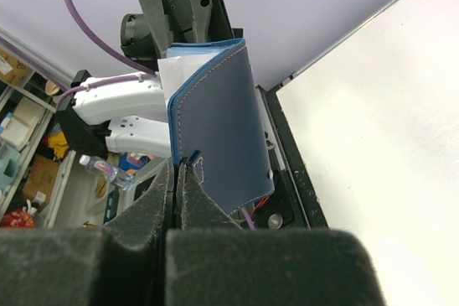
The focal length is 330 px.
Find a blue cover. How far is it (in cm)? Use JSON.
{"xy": [216, 127], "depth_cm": 15.6}
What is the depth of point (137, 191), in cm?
97.2
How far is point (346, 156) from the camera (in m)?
0.545
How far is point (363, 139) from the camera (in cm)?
53.8
